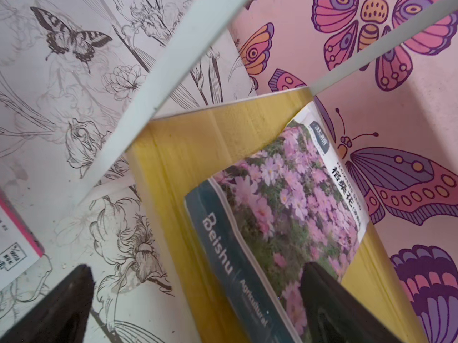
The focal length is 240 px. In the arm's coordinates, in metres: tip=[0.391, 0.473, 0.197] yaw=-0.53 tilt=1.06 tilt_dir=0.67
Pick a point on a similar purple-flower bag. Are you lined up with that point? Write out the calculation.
Similar purple-flower bag: at (278, 213)
Going straight down, the gripper lands at: (178, 278)
Error right in the picture ≈ 0.065 m
Error up in the picture ≈ 0.034 m
Picture right, in the arm's axes = (cos(yaw), sin(yaw)) = (cos(-0.53), sin(-0.53)) = (0.863, -0.506)
Picture up, in the arm's axes = (-sin(yaw), cos(yaw)) = (0.506, 0.863)
Move = error right × picture right + error up × picture up = 0.065 × (0.863, -0.506) + 0.034 × (0.506, 0.863) = (0.073, -0.004) m
Target = tip + move = (0.391, 0.473) + (0.073, -0.004) = (0.464, 0.469) m
Length of the move = √(0.073² + (-0.004)²) = 0.073 m
Lined up (within 0.02 m)? 0.073 ≥ 0.02, so no
